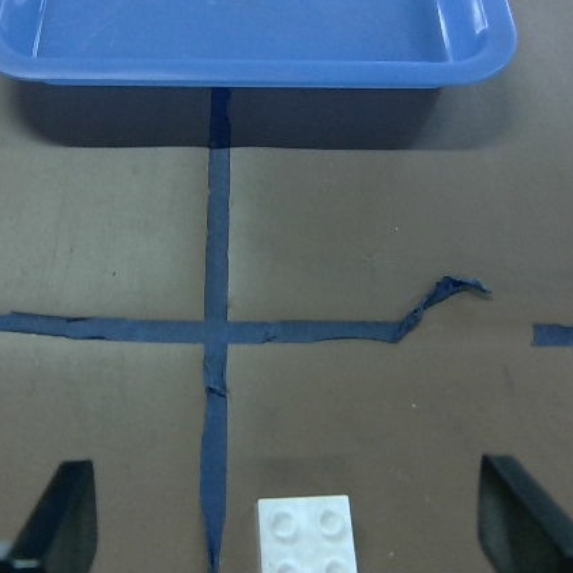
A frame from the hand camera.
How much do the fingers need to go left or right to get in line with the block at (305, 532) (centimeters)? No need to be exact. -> right 1 cm
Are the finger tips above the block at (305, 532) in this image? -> yes
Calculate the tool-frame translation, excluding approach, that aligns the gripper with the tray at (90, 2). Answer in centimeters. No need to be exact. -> left 9 cm; up 17 cm
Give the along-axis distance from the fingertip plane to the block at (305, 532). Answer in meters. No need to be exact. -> around 0.05 m
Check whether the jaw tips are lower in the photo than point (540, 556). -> no
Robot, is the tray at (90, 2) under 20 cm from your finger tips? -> no
